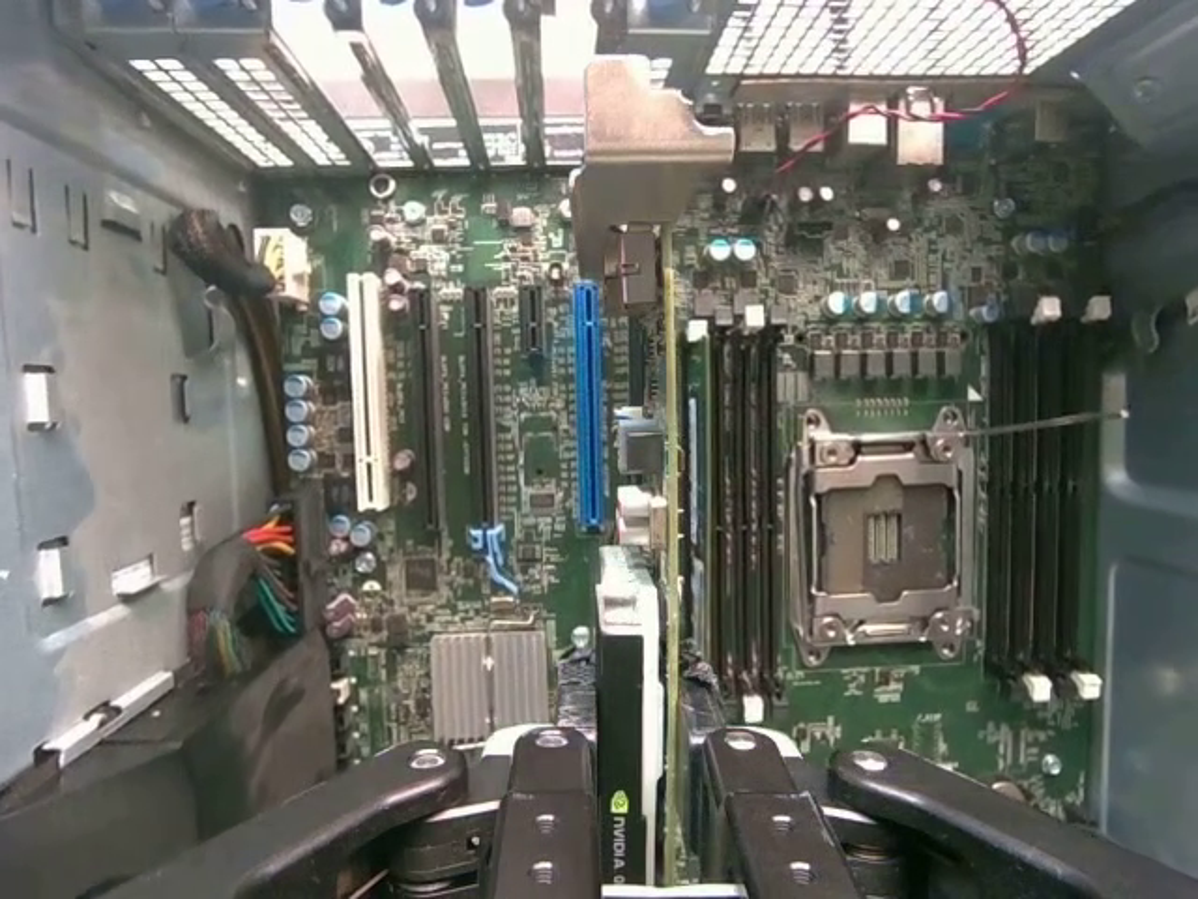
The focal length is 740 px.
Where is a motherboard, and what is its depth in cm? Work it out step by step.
Location: (884, 319)
Opposite edges: (325, 502), (1095, 461)
Size in the image = √((1095 - 325)² + (502 - 461)²) = 771 px
True size ≈ 30.6 cm
Depth = focal length · true size / size in the image = 740 · 30.6 / 771 = 29.4 cm
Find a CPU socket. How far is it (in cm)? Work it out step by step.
Location: (880, 504)
Opposite edges: (878, 433), (884, 643)
Size in the image = √((884 - 878)² + (643 - 433)²) = 210 px
True size ≈ 8.4 cm
Depth = focal length · true size / size in the image = 740 · 8.4 / 210 = 29.6 cm
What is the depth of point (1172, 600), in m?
0.266
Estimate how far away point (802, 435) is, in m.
0.289
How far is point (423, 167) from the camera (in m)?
0.271
